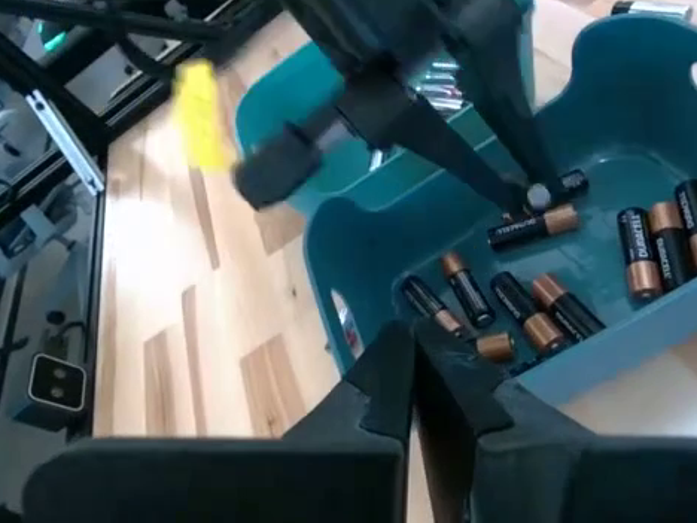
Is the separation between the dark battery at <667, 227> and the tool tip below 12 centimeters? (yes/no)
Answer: no
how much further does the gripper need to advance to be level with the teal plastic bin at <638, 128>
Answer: 180 millimeters from the fingertips.
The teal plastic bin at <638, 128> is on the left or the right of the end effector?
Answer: That's right.
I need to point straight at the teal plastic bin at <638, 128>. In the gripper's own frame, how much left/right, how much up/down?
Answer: It's 144 millimeters right and 29 millimeters up.
